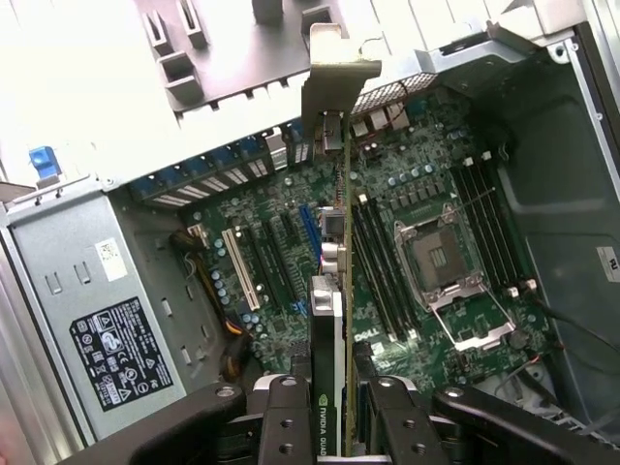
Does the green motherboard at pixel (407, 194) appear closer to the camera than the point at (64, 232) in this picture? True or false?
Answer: False.
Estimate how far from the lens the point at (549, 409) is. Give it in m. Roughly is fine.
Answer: 0.42m.
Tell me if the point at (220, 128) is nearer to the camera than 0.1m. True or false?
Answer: False.
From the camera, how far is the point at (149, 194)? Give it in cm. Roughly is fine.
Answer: 28cm.
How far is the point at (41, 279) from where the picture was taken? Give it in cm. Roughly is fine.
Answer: 25cm.
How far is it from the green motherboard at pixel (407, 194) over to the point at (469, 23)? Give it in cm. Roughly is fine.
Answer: 17cm.
